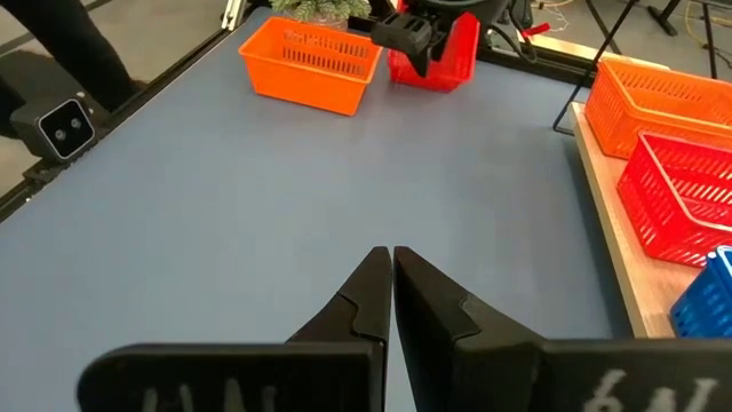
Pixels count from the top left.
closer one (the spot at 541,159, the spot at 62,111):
the spot at 62,111
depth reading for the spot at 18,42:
185.6 centimeters
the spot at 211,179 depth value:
35.1 centimeters
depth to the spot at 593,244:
36.6 centimeters
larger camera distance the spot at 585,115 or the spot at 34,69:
the spot at 34,69
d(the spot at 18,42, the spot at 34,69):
28.7 centimeters
